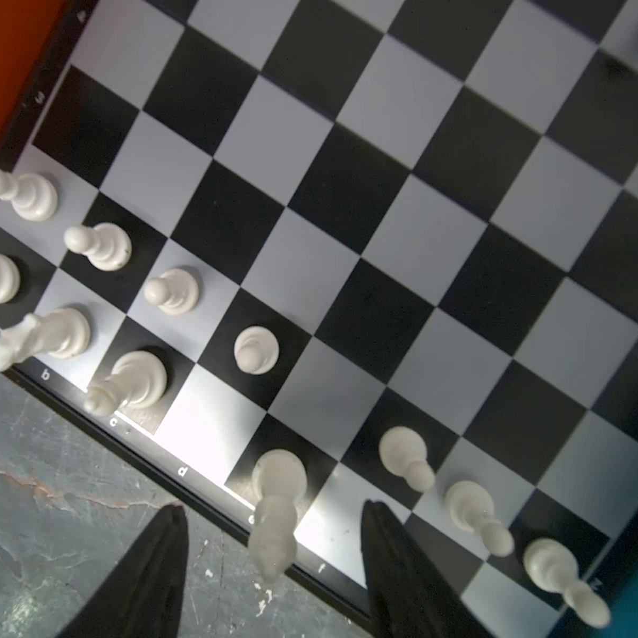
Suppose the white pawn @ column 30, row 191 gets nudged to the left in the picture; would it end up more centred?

No.

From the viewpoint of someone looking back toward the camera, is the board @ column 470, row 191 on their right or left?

Left.

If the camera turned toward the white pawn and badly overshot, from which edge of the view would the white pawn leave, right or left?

Right.

